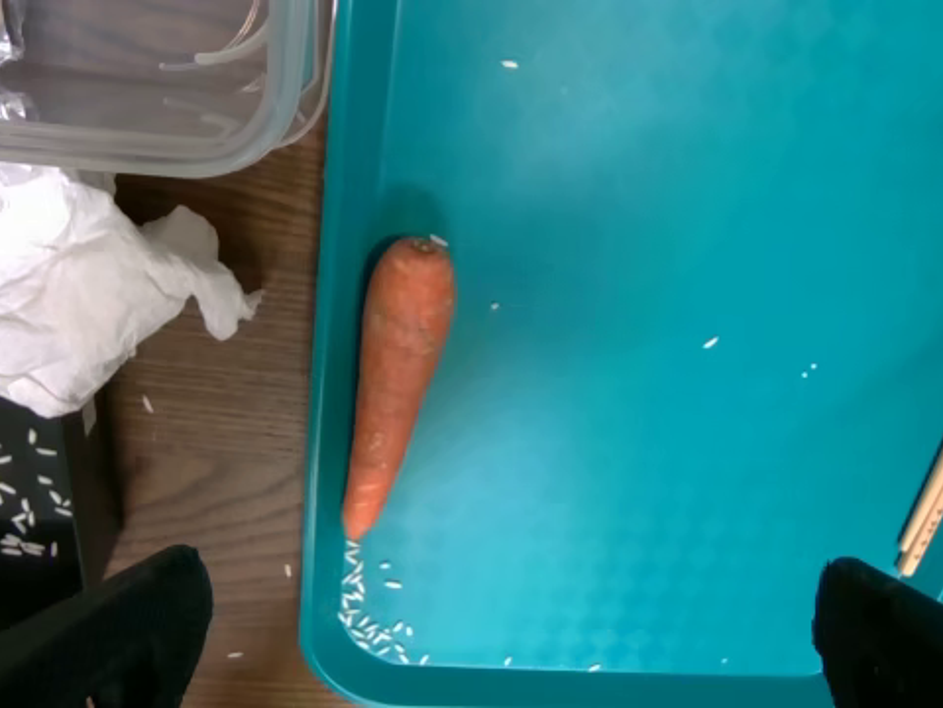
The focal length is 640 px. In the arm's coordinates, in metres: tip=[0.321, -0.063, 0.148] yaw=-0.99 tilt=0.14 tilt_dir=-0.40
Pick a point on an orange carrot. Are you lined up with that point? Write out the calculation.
Orange carrot: at (409, 301)
Spot straight below the gripper: (463, 293)
Error right in the image ≈ -0.019 m
Error up in the image ≈ 0.005 m
Image right, in the arm's axes = (cos(yaw), sin(yaw)) = (cos(-0.99), sin(-0.99)) = (0.549, -0.836)
Image up, in the arm's axes = (-sin(yaw), cos(yaw)) = (0.836, 0.549)
Move = error right × image right + error up × image up = -0.019 × (0.549, -0.836) + 0.005 × (0.836, 0.549) = (-0.006, 0.019) m
Target = tip + move = (0.321, -0.063) + (-0.006, 0.019) = (0.315, -0.044) m
Distance to move = √((-0.006)² + 0.019²) = 0.01992 m
Lined up (within 0.02 m)? 0.01992 < 0.02, so yes
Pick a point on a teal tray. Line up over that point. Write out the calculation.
Teal tray: at (737, 185)
Spot straight below the gripper: (463, 293)
Error right in the image ≈ 0.099 m
Error up in the image ≈ 0.039 m
Image right, in the arm's axes = (cos(yaw), sin(yaw)) = (cos(-0.99), sin(-0.99)) = (0.549, -0.836)
Image up, in the arm's axes = (-sin(yaw), cos(yaw)) = (0.836, 0.549)
Move = error right × image right + error up × image up = 0.099 × (0.549, -0.836) + 0.039 × (0.836, 0.549) = (0.087, -0.061) m
Target = tip + move = (0.321, -0.063) + (0.087, -0.061) = (0.408, -0.124) m
Distance to move = √(0.087² + (-0.061)²) = 0.106 m
Lined up before the move (within 0.02 m)? 0.106 ≥ 0.02, so no
